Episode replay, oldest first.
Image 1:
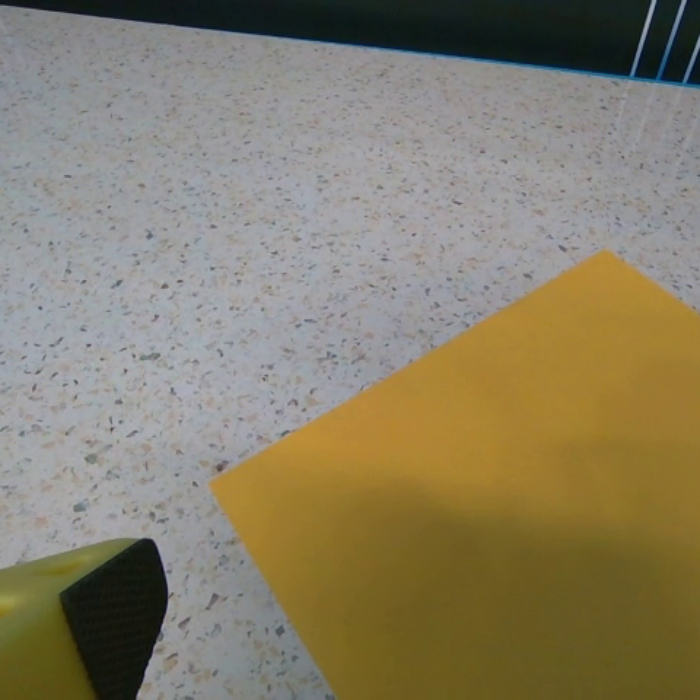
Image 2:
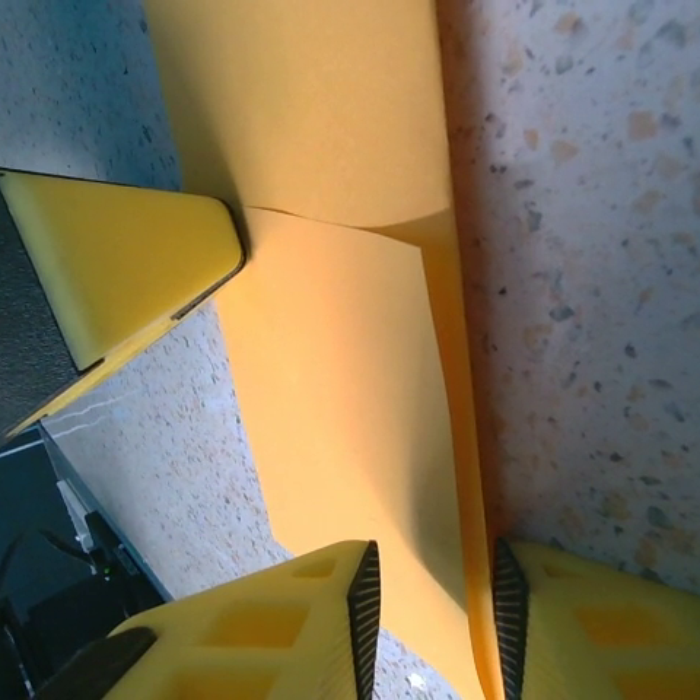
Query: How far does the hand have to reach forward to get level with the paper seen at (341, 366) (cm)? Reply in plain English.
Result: 2.8cm from the fingertips.
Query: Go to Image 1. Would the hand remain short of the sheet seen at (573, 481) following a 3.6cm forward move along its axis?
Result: Yes.
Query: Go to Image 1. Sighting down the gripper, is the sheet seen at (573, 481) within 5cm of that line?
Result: No.
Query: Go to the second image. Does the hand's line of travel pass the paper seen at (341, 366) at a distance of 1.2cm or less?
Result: No.
